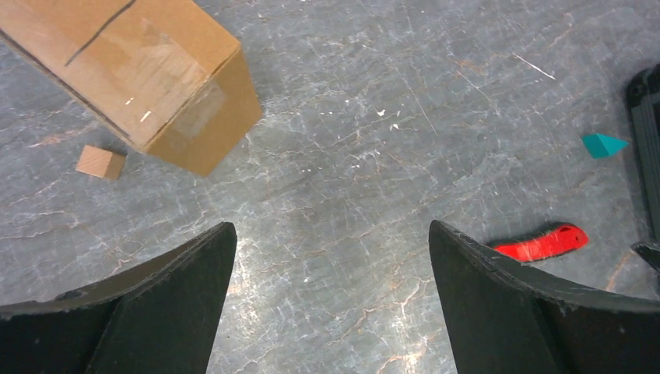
- Which horizontal direction should the box at (148, 70) be moved so that it is in the centre of the image, not off to one side?
- right
- Is the small wooden cube at (100, 163) beyond a 500mm straight-line reach from the fingertips of the gripper?
- no
- To bring the box at (148, 70) over to the small wooden cube at (100, 163), does the robot need to move it down or up in the image?
- down
